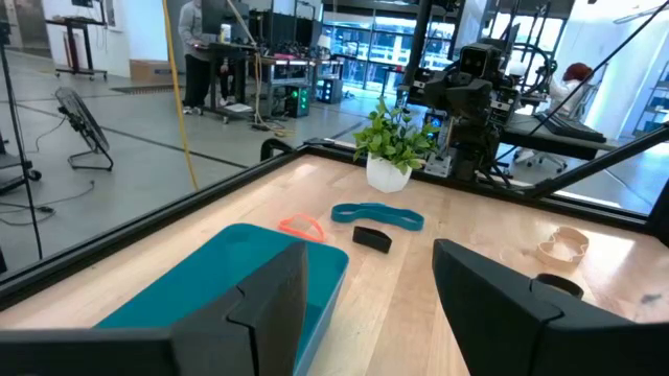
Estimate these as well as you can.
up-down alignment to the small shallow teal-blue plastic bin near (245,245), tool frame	11 cm down
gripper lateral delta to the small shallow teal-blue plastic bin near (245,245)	10 cm left
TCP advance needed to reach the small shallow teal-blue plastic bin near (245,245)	20 cm
